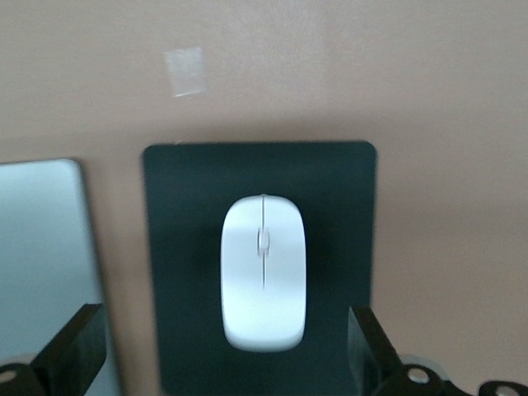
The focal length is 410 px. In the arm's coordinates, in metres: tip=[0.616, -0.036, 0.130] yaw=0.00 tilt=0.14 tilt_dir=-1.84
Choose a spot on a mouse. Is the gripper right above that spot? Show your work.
Mouse: at (264, 285)
Where the gripper would land: (246, 206)
Gap right in the image ≈ 0.012 m
Gap up in the image ≈ -0.056 m
Image right, in the arm's axes = (cos(yaw), sin(yaw)) = (cos(0.00), sin(0.00)) = (1.000, 0.000)
Image up, in the arm's axes = (-sin(yaw), cos(yaw)) = (0.000, 1.000)
Move = gap right · image right + gap up · image up = 0.012 · (1.000, 0.000) + (-0.056) · (0.000, 1.000) = (0.012, -0.056) m
Goal = tip + move = (0.616, -0.036) + (0.012, -0.056) = (0.628, -0.092) m
Distance to move = √(0.012² + (-0.056)²) = 0.057 m
Lined up (within 0.02 m)? 0.057 ≥ 0.02, so no
